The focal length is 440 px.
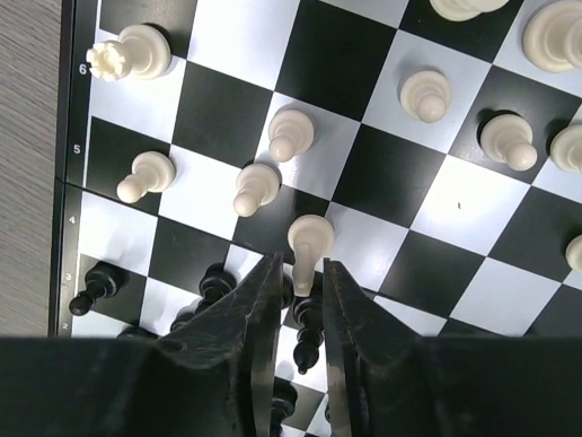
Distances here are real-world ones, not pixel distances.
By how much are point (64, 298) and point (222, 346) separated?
0.17 meters

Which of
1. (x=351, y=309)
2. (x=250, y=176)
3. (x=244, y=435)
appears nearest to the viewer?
(x=244, y=435)

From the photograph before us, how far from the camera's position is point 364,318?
0.297 ft

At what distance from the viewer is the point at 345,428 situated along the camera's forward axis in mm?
62

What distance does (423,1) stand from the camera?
5.07 inches

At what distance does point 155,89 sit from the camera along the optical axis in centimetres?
15.6

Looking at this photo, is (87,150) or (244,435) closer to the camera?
(244,435)

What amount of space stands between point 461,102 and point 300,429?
0.18 meters

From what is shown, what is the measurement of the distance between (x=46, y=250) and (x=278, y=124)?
145 millimetres

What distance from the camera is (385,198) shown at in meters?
0.16

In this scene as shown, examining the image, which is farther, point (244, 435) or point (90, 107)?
point (90, 107)

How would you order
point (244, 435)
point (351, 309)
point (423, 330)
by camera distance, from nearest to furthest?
point (244, 435), point (351, 309), point (423, 330)

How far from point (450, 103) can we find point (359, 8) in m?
0.04

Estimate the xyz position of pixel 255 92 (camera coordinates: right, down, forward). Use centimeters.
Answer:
(-1.2, -4.3, 15.0)

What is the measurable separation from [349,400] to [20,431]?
0.04 meters

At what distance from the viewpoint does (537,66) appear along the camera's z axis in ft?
0.42

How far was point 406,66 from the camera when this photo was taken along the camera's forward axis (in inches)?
5.43

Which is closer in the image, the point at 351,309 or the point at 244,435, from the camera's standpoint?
the point at 244,435

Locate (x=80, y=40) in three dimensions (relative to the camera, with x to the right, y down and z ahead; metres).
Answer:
(-0.072, -0.061, 0.153)

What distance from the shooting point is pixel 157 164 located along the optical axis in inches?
6.41

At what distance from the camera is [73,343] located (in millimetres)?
35

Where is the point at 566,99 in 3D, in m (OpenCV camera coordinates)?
(0.087, -0.037, 0.134)

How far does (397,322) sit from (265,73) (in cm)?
9.5
